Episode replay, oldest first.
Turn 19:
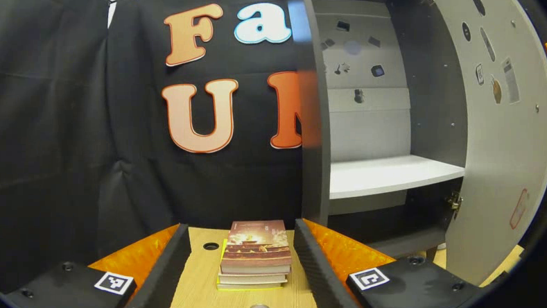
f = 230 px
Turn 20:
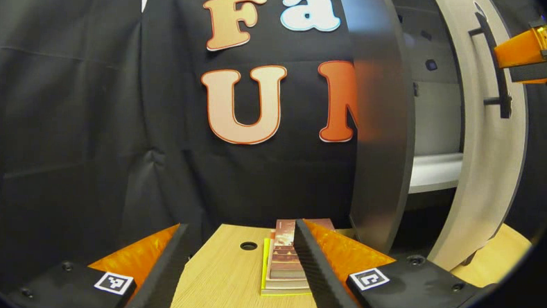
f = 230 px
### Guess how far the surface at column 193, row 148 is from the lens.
85.5cm

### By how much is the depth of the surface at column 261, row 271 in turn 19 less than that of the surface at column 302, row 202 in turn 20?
33.1cm

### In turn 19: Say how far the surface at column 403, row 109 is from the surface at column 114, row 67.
120.8cm

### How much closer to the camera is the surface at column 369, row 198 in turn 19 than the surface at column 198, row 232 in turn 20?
24.3cm

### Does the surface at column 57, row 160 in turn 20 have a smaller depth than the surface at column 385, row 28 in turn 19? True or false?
true

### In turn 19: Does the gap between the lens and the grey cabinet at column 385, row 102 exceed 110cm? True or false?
false

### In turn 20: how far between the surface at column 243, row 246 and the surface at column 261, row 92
62.6cm

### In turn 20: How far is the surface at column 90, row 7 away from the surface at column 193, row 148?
81.6cm

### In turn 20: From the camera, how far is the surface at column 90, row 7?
43.9cm

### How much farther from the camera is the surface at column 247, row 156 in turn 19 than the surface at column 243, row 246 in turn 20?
13.1cm

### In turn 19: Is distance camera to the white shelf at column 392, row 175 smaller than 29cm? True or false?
false

